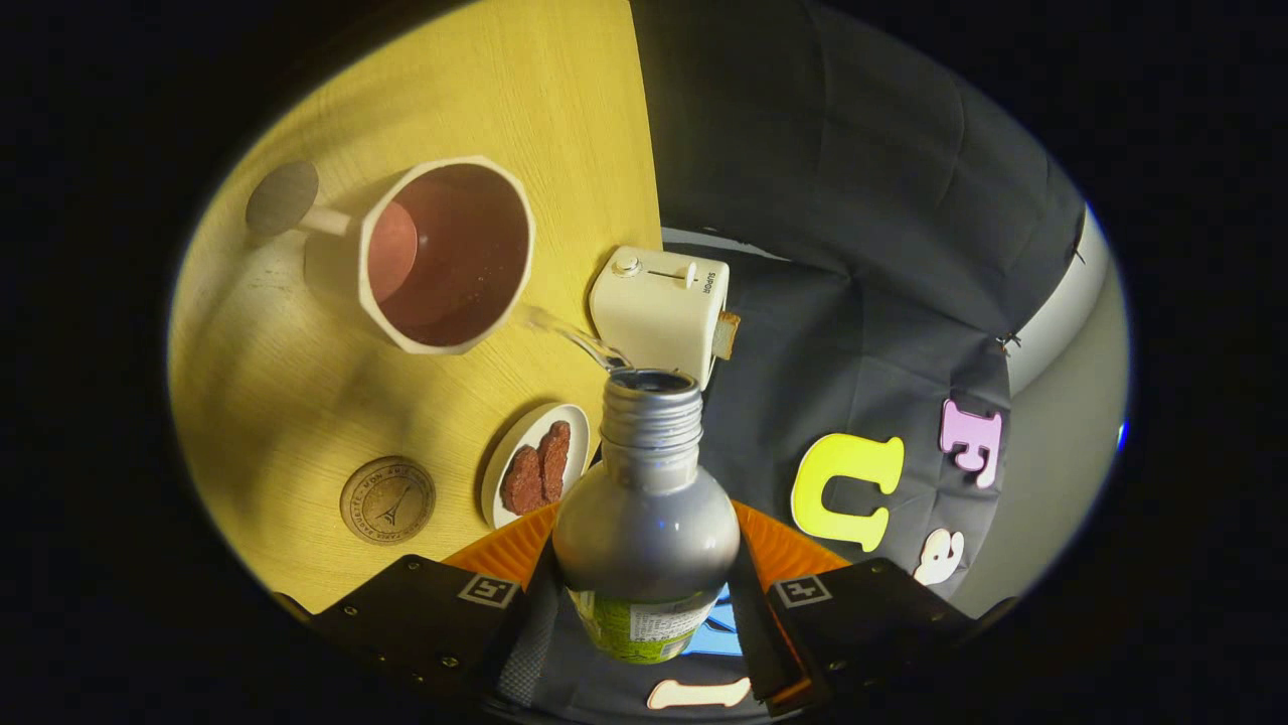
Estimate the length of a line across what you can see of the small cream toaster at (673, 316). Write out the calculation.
Actual span ≈ 19.6 cm
Endpoints: (587, 299), (731, 328)
Span in pixels = √((731 − 587)² + (328 − 299)²) = 147 px
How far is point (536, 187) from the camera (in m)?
0.254
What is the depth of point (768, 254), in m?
0.902
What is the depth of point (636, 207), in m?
0.478
